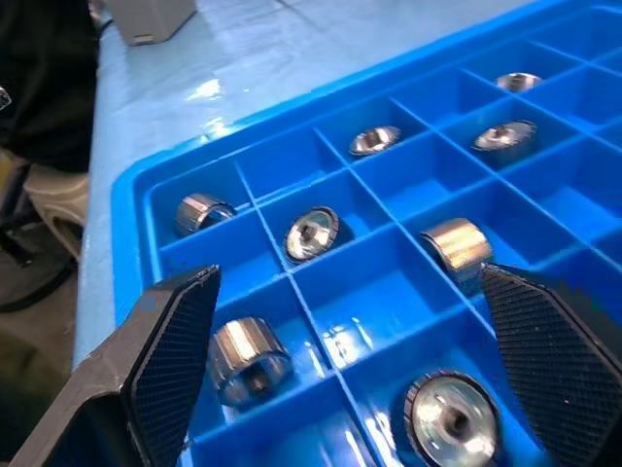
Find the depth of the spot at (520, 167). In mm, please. around 189 mm
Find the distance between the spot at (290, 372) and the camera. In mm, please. around 174 mm
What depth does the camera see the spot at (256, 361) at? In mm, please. around 155 mm
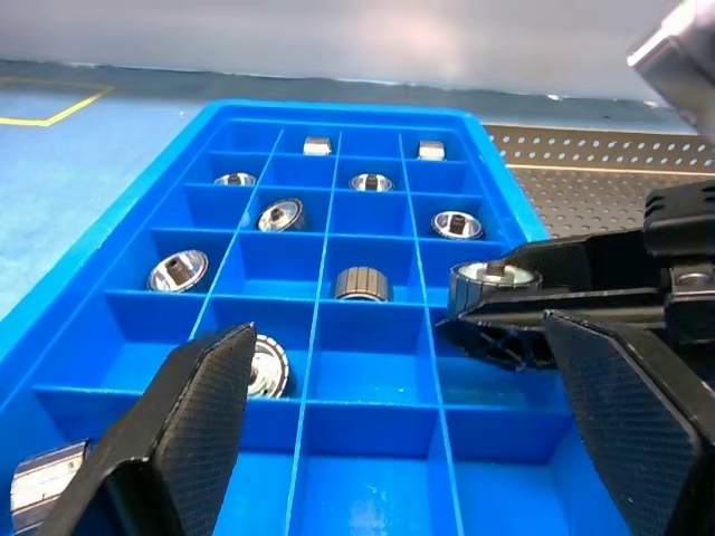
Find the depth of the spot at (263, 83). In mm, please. around 654 mm
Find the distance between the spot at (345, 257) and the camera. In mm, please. around 260 mm
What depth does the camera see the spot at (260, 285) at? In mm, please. around 268 mm
